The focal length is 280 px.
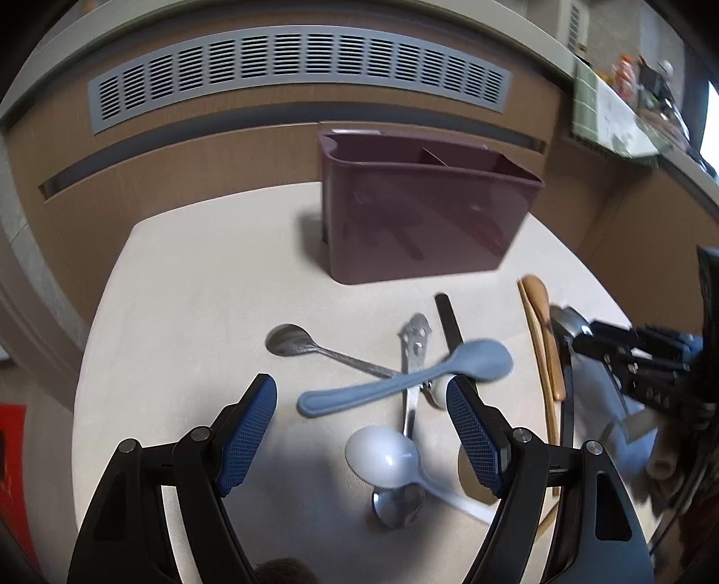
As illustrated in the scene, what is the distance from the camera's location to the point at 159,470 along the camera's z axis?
0.06m

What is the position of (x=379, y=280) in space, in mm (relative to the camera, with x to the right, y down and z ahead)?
(16, -20, 230)

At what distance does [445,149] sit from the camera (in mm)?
224

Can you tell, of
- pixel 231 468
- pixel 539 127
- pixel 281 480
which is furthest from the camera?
pixel 539 127

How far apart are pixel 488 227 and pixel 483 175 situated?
0.05m

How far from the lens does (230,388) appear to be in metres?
0.16

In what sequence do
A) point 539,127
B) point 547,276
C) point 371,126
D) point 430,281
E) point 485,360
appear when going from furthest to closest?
1. point 539,127
2. point 371,126
3. point 547,276
4. point 430,281
5. point 485,360

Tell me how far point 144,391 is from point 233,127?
30.4 centimetres

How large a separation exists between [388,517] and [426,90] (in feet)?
1.45

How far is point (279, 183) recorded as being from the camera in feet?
1.10

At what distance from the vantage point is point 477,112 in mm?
325

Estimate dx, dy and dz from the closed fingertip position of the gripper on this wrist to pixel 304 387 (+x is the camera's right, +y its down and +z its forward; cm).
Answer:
(-3.4, 1.7, 3.3)

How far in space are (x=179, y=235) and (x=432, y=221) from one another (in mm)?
266

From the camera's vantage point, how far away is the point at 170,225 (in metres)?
0.27

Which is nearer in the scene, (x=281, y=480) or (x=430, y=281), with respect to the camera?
(x=281, y=480)

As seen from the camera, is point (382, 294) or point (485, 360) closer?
point (485, 360)

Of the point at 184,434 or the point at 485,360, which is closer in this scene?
the point at 184,434

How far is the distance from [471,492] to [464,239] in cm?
18.8

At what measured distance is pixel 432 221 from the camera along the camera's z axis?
194mm

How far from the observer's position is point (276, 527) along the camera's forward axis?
104 mm

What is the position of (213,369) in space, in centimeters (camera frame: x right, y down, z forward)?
(-9.8, 4.4, 16.3)

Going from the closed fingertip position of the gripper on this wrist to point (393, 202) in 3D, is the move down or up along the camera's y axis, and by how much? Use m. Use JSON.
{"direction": "up", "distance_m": 0.102}

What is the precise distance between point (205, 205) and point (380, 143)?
0.24 m

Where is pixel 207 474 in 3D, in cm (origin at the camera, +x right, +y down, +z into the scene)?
(-4.1, 4.5, 5.5)

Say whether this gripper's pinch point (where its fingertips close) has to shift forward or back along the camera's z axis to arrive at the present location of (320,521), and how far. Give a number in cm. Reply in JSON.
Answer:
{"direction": "back", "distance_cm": 2.1}

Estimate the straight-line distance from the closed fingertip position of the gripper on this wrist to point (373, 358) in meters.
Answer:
0.05

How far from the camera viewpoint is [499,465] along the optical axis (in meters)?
0.06
